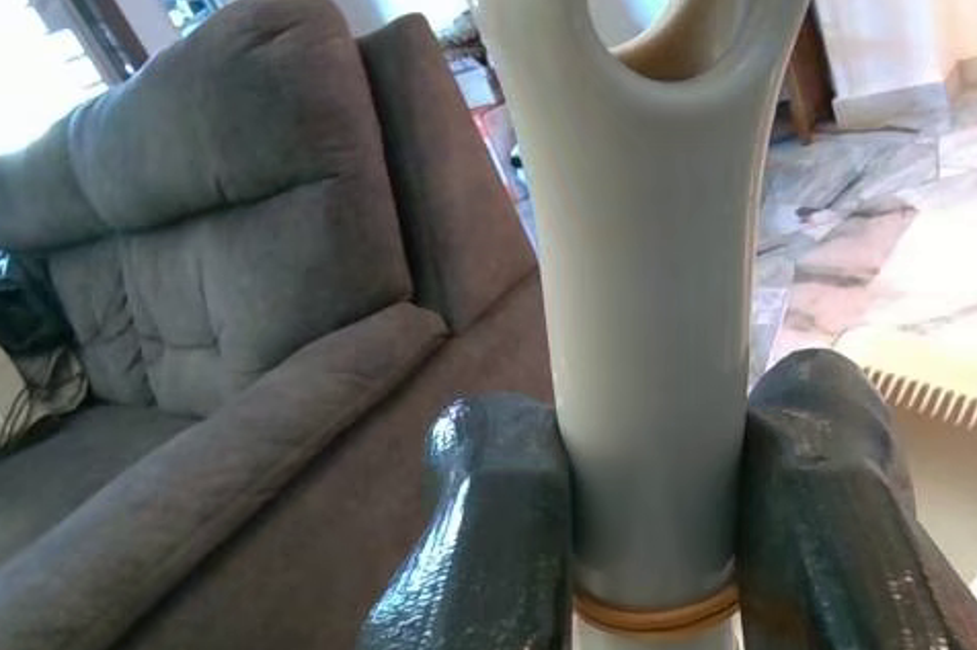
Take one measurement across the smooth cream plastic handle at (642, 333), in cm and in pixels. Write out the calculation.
Physical size ≈ 6.1 cm
Endpoints: (642, 35), (642, 607)
Apparent size = 607 - 35 = 572 px
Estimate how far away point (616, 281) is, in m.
0.075
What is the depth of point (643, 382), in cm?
8.1
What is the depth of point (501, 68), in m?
0.070
